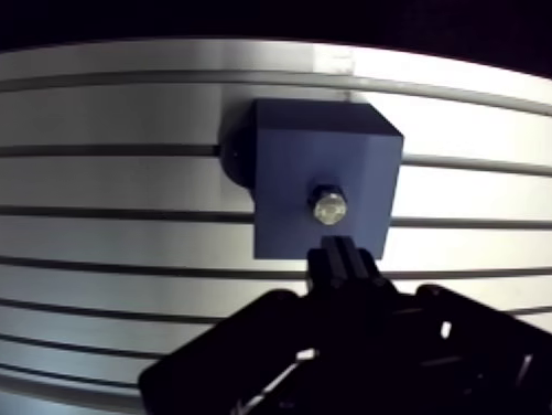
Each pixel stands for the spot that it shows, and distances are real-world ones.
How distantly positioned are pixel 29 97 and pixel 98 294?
0.559 feet

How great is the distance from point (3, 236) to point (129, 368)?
0.173 metres

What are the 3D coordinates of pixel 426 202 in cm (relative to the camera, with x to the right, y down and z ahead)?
(11.2, -0.4, 30.1)

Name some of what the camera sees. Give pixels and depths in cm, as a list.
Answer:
- whole counter (74,233): 30.1 cm
- blue block (288,166): 20.8 cm

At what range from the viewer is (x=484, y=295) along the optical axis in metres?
0.349

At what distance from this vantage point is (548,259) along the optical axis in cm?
33.5

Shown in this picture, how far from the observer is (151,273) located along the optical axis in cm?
32.3

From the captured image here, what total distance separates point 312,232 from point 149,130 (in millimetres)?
128

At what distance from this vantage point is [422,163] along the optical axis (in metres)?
0.292

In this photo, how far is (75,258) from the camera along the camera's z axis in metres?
0.312

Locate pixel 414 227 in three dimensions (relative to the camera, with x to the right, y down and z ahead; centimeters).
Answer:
(10.6, 1.5, 31.2)

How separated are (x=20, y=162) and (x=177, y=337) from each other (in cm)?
19.8

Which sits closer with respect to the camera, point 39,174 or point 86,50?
point 86,50

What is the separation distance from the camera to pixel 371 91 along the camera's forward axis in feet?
0.871

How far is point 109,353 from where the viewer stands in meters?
0.366

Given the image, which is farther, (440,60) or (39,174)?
(39,174)

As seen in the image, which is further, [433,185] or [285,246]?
[433,185]

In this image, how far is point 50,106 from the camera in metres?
0.255
